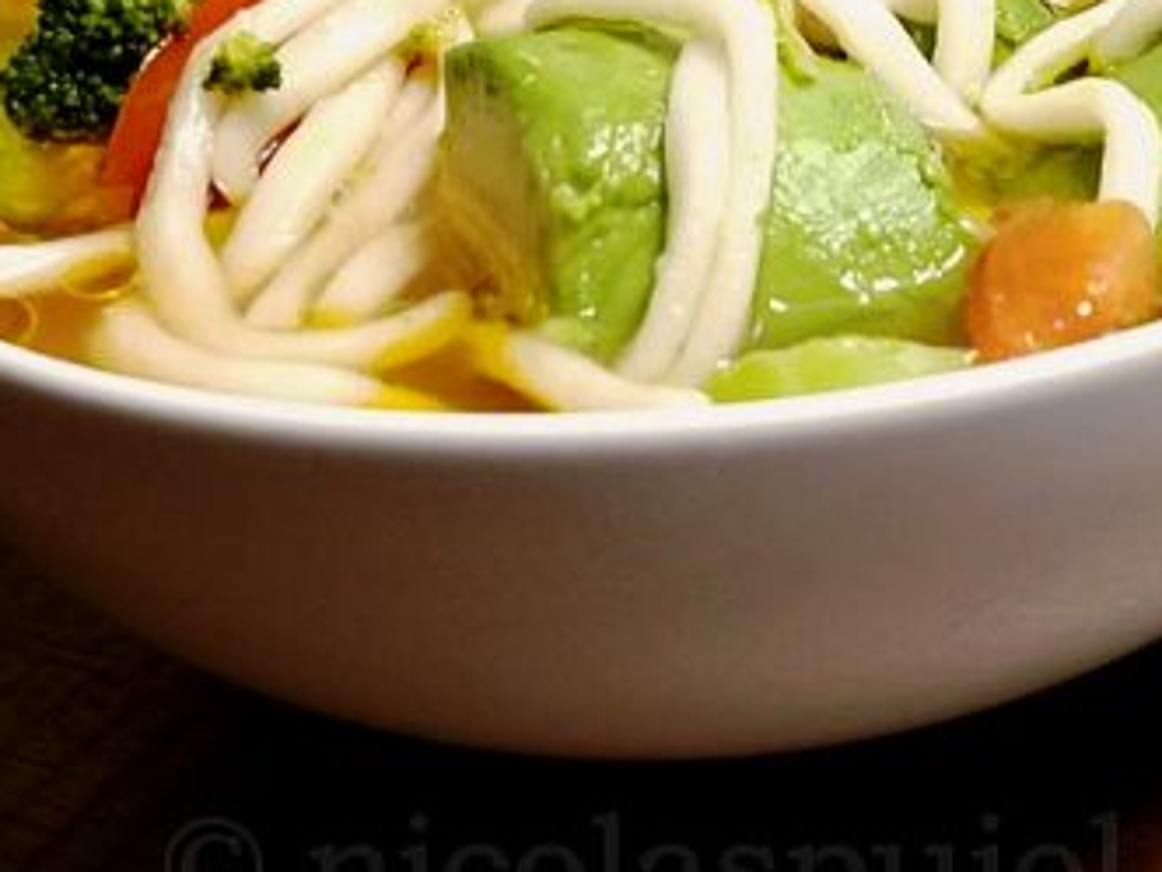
> depth from camera for the red tomato wedge located at (162, 89)
Answer in a sentence.
From the viewpoint of this photo, the red tomato wedge located at (162, 89) is 16.0 in away.
> How far does the camera sit from the white ceramic bowl? Answer in a sentence.
From the viewpoint of this photo, the white ceramic bowl is 12.8 in away.
> How far away from the viewer does the avocado slice located at (607, 194) sit? Answer in a sentence.
Relative to the camera, the avocado slice located at (607, 194) sits at a depth of 14.3 in.
